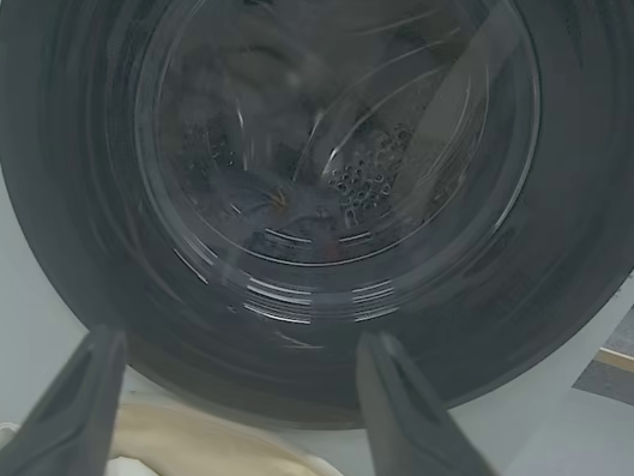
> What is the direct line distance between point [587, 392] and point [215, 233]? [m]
That's roughly 1.143 m.
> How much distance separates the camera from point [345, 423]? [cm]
Looks like 52.1 cm.
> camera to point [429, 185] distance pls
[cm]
Approximately 50.5 cm.
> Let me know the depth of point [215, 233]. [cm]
I'd estimate 50.7 cm.
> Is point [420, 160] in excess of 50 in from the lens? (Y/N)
N.
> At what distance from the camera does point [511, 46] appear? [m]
0.446 m.
